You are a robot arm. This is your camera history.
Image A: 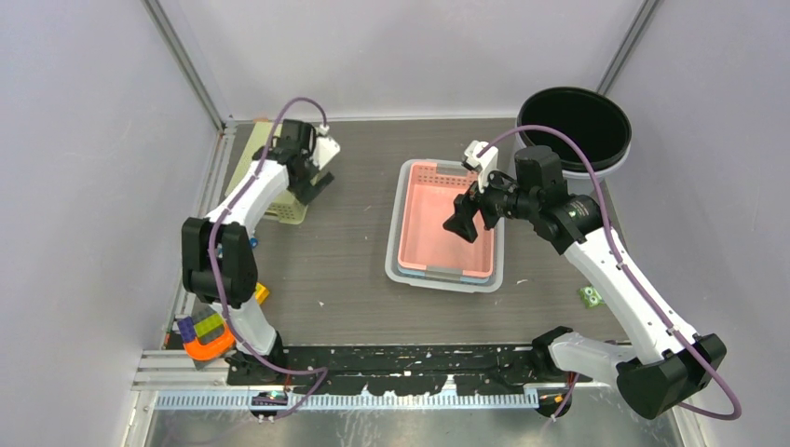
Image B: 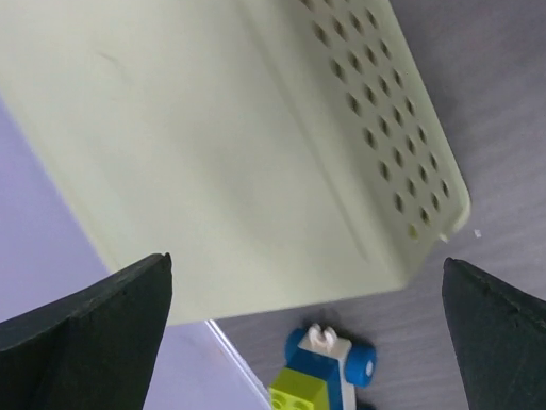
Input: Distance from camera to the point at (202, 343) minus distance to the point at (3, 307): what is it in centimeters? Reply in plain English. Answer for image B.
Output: The point at (202, 343) is 9.9 centimetres farther back.
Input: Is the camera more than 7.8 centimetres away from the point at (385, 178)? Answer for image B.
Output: Yes
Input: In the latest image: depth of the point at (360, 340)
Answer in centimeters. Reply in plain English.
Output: Roughly 32.1 centimetres.
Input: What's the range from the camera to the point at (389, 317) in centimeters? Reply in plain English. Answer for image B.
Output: Approximately 29.9 centimetres.
